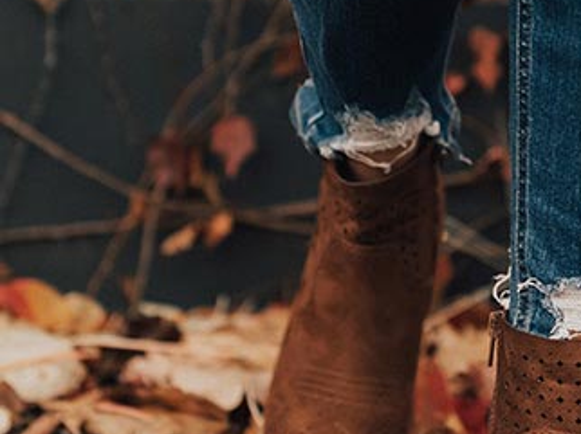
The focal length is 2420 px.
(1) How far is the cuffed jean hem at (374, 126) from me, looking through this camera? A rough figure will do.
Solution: About 1.4 m
